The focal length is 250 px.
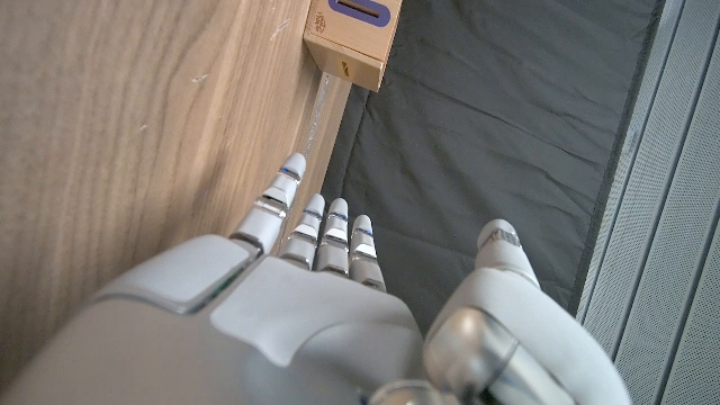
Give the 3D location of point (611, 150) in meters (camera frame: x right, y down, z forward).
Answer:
(0.769, -0.176, 0.778)

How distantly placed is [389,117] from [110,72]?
2.141 ft

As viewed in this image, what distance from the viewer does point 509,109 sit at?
73.9 centimetres

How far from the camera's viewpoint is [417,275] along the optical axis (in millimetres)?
716

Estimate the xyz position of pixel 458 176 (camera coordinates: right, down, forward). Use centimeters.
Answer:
(27.1, -9.4, 72.2)

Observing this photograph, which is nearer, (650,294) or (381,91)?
(381,91)

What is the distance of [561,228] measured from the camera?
75.9 cm

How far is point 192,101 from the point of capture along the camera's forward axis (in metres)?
0.142

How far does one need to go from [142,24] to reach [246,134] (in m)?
0.109

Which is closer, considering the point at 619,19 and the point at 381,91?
the point at 381,91

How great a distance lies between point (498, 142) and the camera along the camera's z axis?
2.412ft

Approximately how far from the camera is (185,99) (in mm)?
137

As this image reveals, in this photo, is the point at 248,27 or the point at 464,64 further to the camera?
the point at 464,64

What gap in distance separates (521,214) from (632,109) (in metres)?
0.486

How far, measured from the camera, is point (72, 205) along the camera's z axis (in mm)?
98

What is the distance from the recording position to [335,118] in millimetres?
588

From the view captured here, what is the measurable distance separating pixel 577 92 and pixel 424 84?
19.22 inches

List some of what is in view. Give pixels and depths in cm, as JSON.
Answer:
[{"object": "small wooden box", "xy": [353, 33], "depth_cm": 26.5}]
